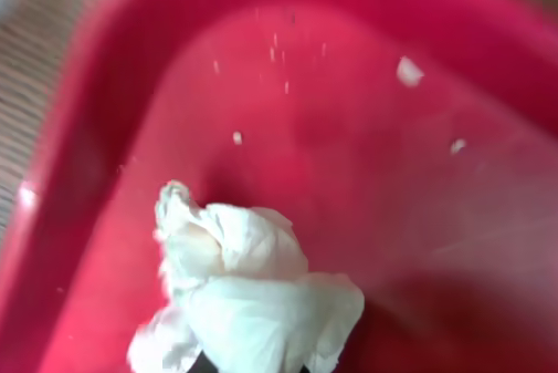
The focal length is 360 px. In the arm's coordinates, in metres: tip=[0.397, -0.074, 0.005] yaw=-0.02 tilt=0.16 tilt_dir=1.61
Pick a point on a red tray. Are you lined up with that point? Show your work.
Red tray: pixel (438, 180)
Spot straight below the gripper: (257, 293)
Offset right in the picture ~ 0.047 m
Offset up in the picture ~ 0.035 m
Picture right, in the arm's axes = (cos(yaw), sin(yaw)) = (cos(-0.02), sin(-0.02)) = (1.000, -0.020)
Picture up, in the arm's axes = (-sin(yaw), cos(yaw)) = (0.020, 1.000)
Move = offset right * picture right + offset up * picture up = 0.047 * (1.000, -0.020) + 0.035 * (0.020, 1.000) = (0.048, 0.034) m
Target = tip + move = (0.397, -0.074) + (0.048, 0.034) = (0.445, -0.040) m
Distance to move = sqrt(0.048**2 + 0.034**2) = 0.059 m
Lined up (within 0.02 m)? 0.059 >= 0.02, so no
